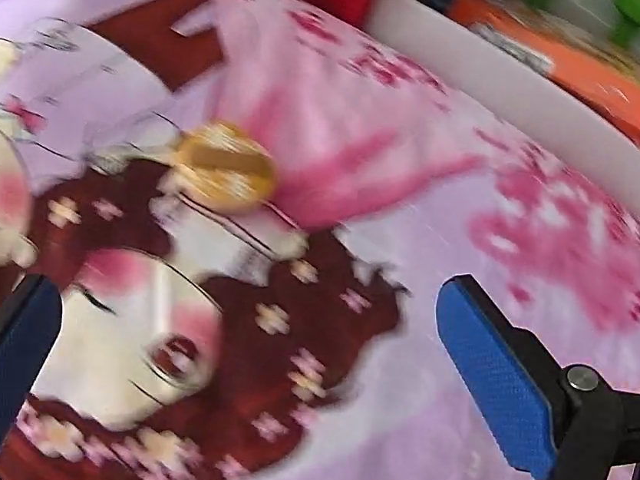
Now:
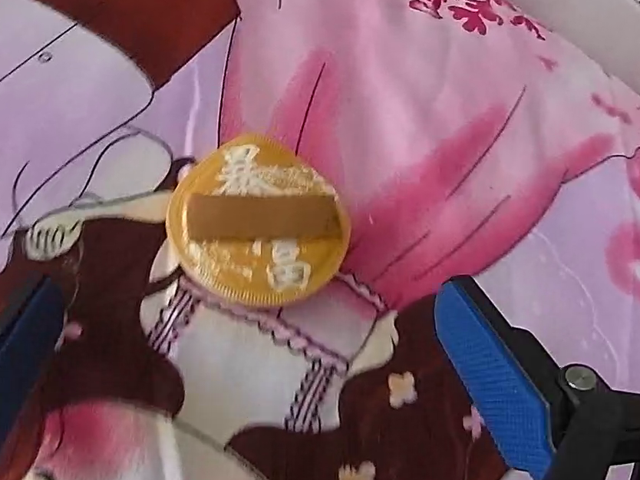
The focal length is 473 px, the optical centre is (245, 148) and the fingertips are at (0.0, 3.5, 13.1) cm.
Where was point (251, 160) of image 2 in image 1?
[223, 133]
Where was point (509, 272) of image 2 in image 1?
[385, 224]
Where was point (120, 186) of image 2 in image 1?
[147, 141]
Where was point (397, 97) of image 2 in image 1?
[320, 118]
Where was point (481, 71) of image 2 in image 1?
[385, 108]
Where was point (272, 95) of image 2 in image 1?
[240, 107]
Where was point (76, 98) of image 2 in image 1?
[123, 92]
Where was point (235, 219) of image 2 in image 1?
[213, 158]
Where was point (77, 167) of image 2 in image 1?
[122, 128]
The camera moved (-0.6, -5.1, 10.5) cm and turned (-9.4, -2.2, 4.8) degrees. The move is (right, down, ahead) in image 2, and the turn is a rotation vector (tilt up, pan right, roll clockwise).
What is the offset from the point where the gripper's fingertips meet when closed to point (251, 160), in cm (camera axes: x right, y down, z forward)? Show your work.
In image 1: (223, 133)
Lens distortion: small
Without the rotation = (223, 133) rotated by (9.4, 2.2, -4.8) degrees = (236, 56)
Shift in y = 56 - 160 = -104 px
Pixels from centre = 56 - 148 = -92 px
Depth = (focal length * move down - pixels from centre * move ahead) / shift = (473 * (-5.1) - (-92) * 10.5) / (-104) = (-2412.3 - (-966)) / (-104) = -1446.3 / (-104) = 13.9 cm
Right of the camera = (x - centre x) * depth / focal length = (251 - 245) * 13.9 / 473 = 0.2 cm
Down from the camera = (y - centre y) * depth / focal length = (160 - 148) * 13.9 / 473 = 0.4 cm
Offset = (right, down, depth) - fingertips = (0.2, 0.4, 13.9) - (0.0, 3.5, 13.1) = (0.2, -3.1, 0.8) cm
If I closed now, would that point be between the fingertips? no
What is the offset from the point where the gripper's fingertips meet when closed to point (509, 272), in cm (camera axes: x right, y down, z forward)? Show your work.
In image 1: (385, 224)
Lens distortion: too large to triangulate
Depth by eye ~ 14.2 cm
Right of the camera ~ 9.1 cm
Down from the camera ~ 4.3 cm
Offset = (right, down, depth) - fingertips = (9.1, 4.3, 14.2) - (0.0, 3.5, 13.1) = (9.1, 0.8, 1.1) cm
If I closed now, would that point be between the fingertips? no
